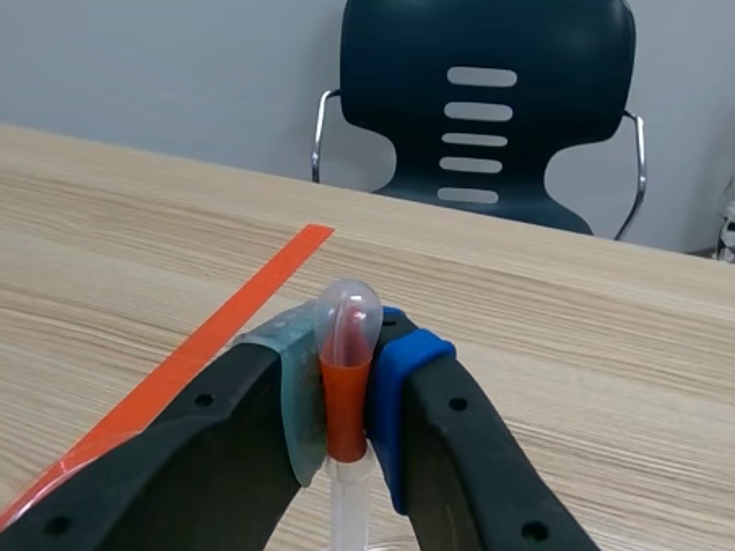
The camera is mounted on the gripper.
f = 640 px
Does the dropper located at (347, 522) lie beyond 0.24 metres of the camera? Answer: nope
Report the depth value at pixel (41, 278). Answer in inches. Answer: 15.0 inches
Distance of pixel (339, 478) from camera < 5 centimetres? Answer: nope
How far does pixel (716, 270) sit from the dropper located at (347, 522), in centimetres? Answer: 36.9 centimetres
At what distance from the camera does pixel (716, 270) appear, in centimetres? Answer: 40.5 centimetres
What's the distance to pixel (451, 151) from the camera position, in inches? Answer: 43.7 inches
